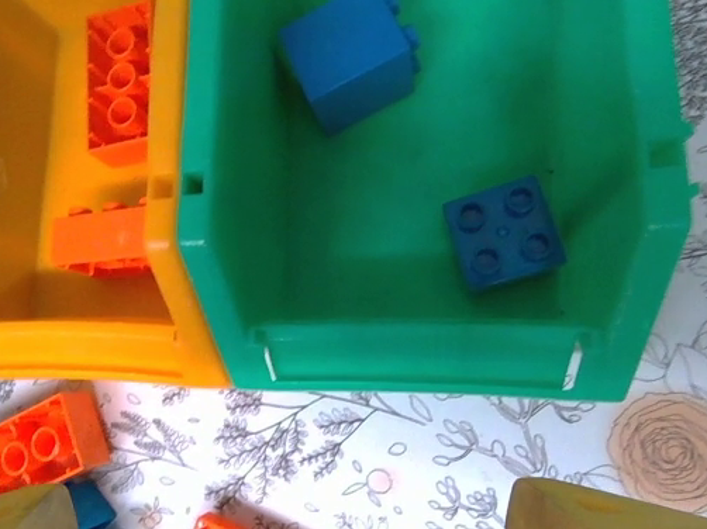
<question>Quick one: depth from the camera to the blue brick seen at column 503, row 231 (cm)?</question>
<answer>17.9 centimetres</answer>
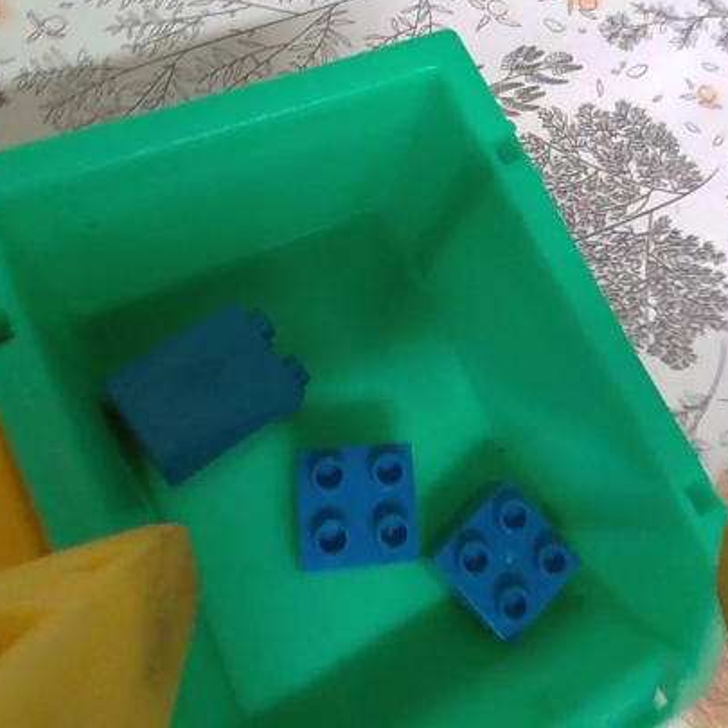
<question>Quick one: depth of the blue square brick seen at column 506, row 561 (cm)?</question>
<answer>19.1 centimetres</answer>
